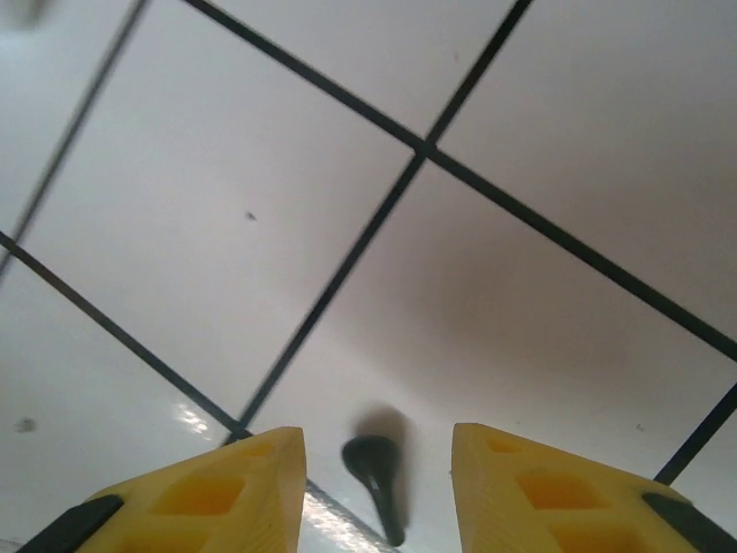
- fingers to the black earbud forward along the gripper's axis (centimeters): 2.1
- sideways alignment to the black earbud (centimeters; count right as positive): -0.1
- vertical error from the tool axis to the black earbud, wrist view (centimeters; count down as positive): 2.5
